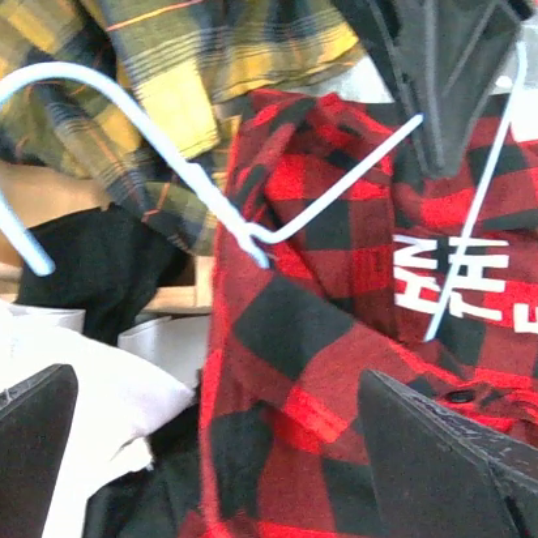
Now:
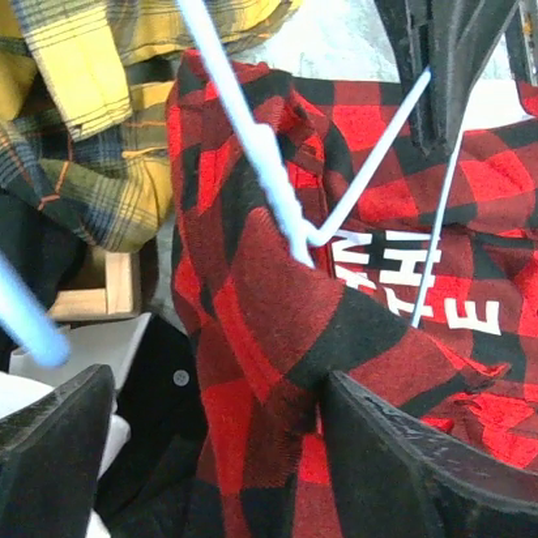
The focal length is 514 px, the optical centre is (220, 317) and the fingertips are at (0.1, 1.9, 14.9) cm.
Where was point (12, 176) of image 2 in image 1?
[125, 196]
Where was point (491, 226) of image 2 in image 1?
out of view
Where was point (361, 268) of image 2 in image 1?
[427, 272]
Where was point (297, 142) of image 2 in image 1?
[357, 158]
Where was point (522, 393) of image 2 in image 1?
out of view
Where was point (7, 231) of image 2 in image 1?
[119, 238]
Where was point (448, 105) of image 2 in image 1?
[437, 141]
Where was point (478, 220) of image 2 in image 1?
out of view
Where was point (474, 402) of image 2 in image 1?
[535, 405]
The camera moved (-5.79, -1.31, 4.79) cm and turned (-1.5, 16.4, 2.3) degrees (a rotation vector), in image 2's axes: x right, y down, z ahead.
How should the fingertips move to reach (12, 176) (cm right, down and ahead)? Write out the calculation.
Same point in image 1: (125, 196)
Lens distortion: small
Corrected for the turn = (125, 196) rotated by (1.5, -16.4, -2.3) degrees = (-48, 176)
Disparity in x = -48 - 12 = -60 px
Pixels from centre = -48 - 220 = -268 px
Depth = (focal length * move right - pixels from centre * move ahead) / disparity = (514 * (-5.79) - (-268) * 4.79) / (-60) = (-2976.06 - (-1283.72)) / (-60) = -1692.34 / (-60) = 28.2 cm
Right of the camera ≈ -11.6 cm
Down from the camera ≈ -7.8 cm
Offset = (right, down, depth) - fingertips = (-11.6, -7.8, 28.2) - (0.1, 1.9, 14.9) = (-11.7, -9.7, 13.3) cm
If I closed now, would that point be between the fingertips? no
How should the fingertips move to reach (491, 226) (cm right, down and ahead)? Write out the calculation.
Same point in image 1: out of view, so can't triangulate
Estimated depth ≈ 32.9 cm
Right of the camera ≈ 17.6 cm
Down from the camera ≈ -5.9 cm
Offset = (right, down, depth) - fingertips = (17.6, -5.9, 32.9) - (0.1, 1.9, 14.9) = (17.5, -7.8, 18.0) cm
If I closed now, would that point be between the fingertips? no
